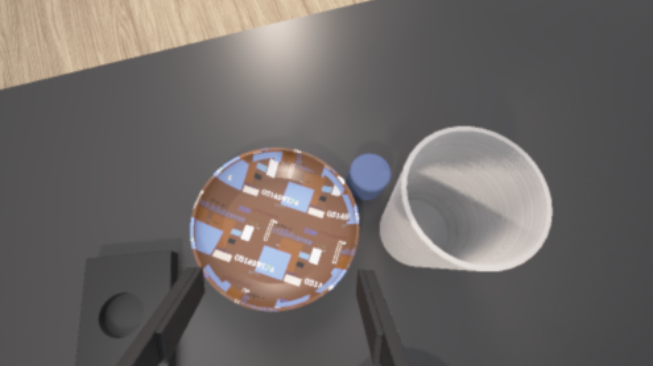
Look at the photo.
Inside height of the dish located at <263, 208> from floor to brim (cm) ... 2.0 cm
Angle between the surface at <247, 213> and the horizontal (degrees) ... 0°
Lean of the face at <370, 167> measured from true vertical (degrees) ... 90°
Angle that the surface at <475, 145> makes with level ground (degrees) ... 83°
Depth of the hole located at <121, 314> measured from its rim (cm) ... 0.9 cm
